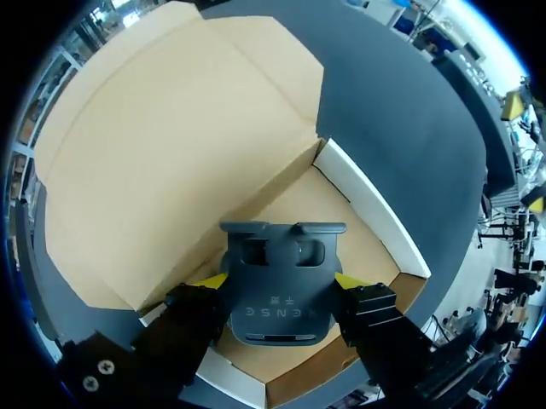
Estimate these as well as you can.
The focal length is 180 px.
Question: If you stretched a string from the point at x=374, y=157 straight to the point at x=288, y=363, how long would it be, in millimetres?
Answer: 230 mm

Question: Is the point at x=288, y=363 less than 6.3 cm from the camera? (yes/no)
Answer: No

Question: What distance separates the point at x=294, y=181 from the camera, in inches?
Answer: 5.9 in

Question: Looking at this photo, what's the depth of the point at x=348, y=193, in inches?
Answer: 5.7 in

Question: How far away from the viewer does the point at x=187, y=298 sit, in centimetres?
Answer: 6.9 cm

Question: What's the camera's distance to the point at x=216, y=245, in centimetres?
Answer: 12.9 cm

